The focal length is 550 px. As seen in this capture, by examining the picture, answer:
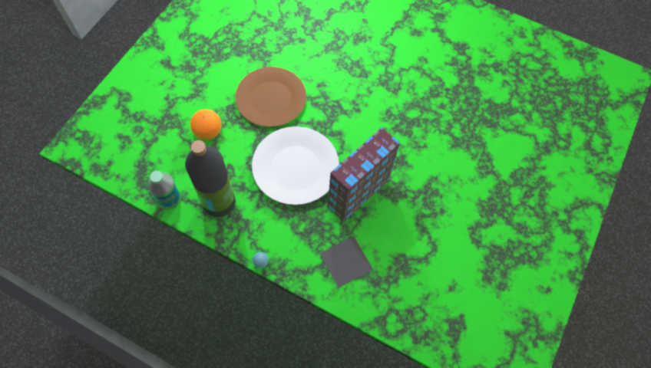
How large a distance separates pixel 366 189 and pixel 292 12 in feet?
2.279

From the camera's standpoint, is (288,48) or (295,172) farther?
(288,48)

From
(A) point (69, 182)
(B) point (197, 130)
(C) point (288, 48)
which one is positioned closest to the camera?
(B) point (197, 130)

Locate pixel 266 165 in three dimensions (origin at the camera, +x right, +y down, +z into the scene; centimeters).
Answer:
(-16.1, -5.0, 152.5)

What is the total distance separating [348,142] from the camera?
1572mm

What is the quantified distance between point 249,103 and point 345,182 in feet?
1.570

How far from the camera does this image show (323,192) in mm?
1481

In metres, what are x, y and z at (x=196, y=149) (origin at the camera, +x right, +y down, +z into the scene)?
(-0.278, -0.074, 1.199)

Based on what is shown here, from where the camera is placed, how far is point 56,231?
2.429 meters

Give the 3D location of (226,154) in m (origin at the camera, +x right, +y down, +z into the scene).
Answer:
(-0.275, -0.082, 1.545)

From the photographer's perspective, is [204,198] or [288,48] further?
[288,48]

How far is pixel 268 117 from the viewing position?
62.56 inches

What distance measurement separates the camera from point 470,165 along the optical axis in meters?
1.553

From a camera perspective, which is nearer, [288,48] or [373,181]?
[373,181]

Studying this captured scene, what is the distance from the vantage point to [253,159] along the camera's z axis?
1513 millimetres

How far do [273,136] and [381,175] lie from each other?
33.5 cm

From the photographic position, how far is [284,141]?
61.27 inches

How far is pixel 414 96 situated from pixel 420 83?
0.166 feet

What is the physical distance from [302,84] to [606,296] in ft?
5.470

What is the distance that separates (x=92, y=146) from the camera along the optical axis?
154.4 cm

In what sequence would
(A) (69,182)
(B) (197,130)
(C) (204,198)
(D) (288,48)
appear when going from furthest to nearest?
(A) (69,182) > (D) (288,48) > (B) (197,130) > (C) (204,198)

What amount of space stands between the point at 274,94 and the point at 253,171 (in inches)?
10.45

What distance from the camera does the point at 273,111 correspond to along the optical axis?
160.3 centimetres
